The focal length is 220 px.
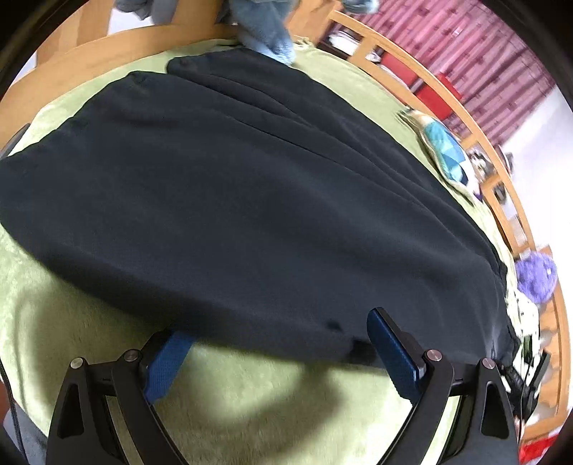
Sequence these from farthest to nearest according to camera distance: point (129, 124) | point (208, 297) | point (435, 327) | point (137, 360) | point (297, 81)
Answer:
point (297, 81) → point (435, 327) → point (129, 124) → point (208, 297) → point (137, 360)

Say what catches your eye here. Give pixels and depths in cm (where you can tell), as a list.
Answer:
- blue plush (265,32)
- green bedspread (250,400): 9.0 cm
- colourful pillow (444,150): 46.1 cm

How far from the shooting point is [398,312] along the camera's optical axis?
154 mm

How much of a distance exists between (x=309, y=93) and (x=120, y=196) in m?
0.28

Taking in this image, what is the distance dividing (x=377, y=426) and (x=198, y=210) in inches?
7.36

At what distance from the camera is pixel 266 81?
0.23m

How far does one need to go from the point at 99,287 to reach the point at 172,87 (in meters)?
0.20

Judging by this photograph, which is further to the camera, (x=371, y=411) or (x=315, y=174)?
(x=315, y=174)

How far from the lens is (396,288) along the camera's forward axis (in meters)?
0.17

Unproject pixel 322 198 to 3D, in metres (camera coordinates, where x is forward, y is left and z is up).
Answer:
(0.161, -0.030, 0.037)

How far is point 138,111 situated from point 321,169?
0.558 ft

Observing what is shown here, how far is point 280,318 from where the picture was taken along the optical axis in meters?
0.11

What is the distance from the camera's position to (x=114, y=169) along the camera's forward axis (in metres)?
0.11

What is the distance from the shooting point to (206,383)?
0.280 ft

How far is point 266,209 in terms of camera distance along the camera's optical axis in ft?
0.46

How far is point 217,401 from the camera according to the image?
0.08m

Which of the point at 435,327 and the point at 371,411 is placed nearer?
the point at 371,411

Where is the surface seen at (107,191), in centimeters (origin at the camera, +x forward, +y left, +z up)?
(9.8, 10.5, 3.4)
